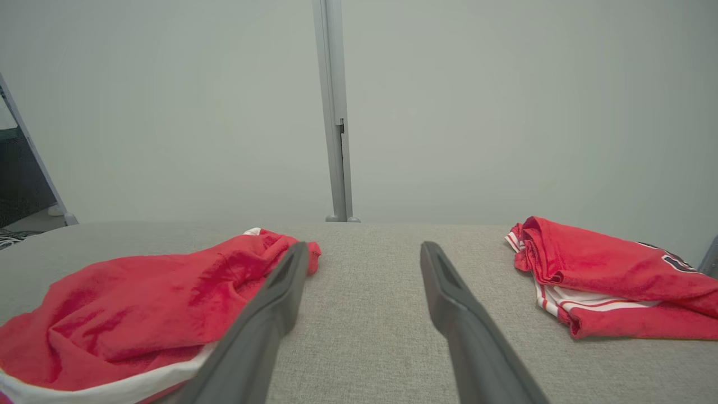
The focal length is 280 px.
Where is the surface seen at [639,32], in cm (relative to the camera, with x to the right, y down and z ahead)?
(56.4, -38.4, 51.3)

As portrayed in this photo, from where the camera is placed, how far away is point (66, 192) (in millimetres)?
925

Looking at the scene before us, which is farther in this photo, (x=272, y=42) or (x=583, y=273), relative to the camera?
(x=272, y=42)

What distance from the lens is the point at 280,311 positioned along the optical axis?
0.081 meters

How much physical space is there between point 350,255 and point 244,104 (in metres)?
0.573

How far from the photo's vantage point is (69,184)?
907 mm

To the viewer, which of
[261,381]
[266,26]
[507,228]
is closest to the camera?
[261,381]

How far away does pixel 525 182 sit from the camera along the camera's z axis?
2.231 feet

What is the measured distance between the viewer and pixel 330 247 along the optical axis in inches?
15.07

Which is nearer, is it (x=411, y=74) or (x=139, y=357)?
(x=139, y=357)

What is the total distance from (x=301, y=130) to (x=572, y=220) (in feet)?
2.424

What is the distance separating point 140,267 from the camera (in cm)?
27.7

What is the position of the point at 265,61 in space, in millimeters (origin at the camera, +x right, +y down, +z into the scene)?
(-221, -393, 661)

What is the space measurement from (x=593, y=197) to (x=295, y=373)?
2.628 ft

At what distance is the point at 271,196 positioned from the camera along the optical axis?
0.823 m

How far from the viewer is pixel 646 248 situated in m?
0.305

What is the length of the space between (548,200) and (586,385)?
24.26 inches

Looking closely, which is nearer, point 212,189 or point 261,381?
point 261,381

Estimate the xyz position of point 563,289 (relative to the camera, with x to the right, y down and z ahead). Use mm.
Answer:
(200, 63, 264)

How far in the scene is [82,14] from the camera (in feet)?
2.166

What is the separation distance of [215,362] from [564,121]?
783 millimetres

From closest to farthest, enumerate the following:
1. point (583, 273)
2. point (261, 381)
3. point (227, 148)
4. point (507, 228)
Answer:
point (261, 381) < point (583, 273) < point (507, 228) < point (227, 148)

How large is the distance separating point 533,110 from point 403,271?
54.2 centimetres
